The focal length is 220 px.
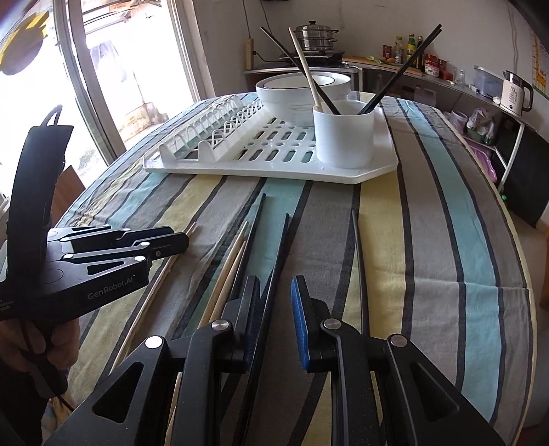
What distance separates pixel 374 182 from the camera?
218 millimetres

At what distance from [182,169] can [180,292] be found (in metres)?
0.174

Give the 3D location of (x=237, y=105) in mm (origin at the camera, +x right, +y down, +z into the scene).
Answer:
(-82, -264, 434)

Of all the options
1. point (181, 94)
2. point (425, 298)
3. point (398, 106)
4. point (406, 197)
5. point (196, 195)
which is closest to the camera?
point (425, 298)

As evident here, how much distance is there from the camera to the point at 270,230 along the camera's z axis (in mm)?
191

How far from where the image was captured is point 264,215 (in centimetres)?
20.5

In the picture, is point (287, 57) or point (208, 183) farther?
point (287, 57)

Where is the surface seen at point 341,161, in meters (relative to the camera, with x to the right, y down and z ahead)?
(0.070, -0.065, 0.216)

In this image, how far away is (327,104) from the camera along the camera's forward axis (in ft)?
0.719

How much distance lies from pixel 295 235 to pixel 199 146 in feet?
0.591

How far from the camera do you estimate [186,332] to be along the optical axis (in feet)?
0.442

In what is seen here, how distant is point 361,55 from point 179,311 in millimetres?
1681

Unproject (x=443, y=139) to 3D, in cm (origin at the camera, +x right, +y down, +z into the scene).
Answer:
(29.8, -14.9, 27.7)

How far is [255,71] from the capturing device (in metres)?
1.134

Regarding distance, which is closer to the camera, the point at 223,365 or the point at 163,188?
the point at 223,365

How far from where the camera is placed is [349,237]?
0.175m

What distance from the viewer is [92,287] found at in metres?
0.080

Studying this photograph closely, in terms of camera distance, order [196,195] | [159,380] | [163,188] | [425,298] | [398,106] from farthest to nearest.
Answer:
1. [398,106]
2. [163,188]
3. [196,195]
4. [425,298]
5. [159,380]

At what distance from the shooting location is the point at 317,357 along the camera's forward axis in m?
0.065

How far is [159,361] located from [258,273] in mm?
113

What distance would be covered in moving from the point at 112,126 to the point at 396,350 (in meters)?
1.174

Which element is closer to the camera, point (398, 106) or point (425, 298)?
point (425, 298)

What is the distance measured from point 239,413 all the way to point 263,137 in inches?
12.94
